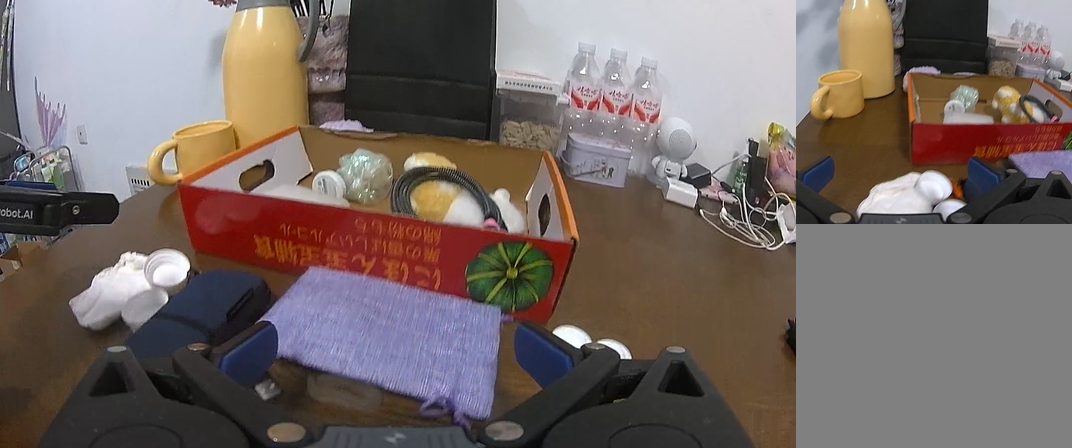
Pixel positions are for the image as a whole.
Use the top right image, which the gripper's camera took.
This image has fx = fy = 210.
Prompt: Tell me the distance between the camera and the white cloth at [901, 194]. Measure in inches.
Response: around 8.6 inches

Prompt: What's the length of the vector from the spot at [1063, 3] to the red cardboard box at [997, 139]? Measure in inches.
Response: around 31.4 inches

Prompt: For the yellow mug at [839, 98] and the purple knitted pouch at [1047, 165], which is farther from the camera?
Response: the yellow mug

Prompt: I'm wondering how far the black paper bag at [947, 26] is from the purple knitted pouch at [1047, 165]. Measure in inches.
Response: around 19.0 inches

Prompt: In the actual world, the yellow thermos at [866, 42] is how far from the white cloth at [901, 194]? Measure in inches.
Response: around 13.5 inches

Prompt: Tell me how far it is between the yellow mug at [839, 98] and the spot at [971, 34]. Measure in inches.
Response: around 17.1 inches

Prompt: Does the yellow thermos at [866, 42] or the black paper bag at [947, 26] sit farther from the camera?
Response: the black paper bag

Prompt: the red cardboard box at [997, 139] vs the spot at [839, 51], which is further away
Response: the spot at [839, 51]

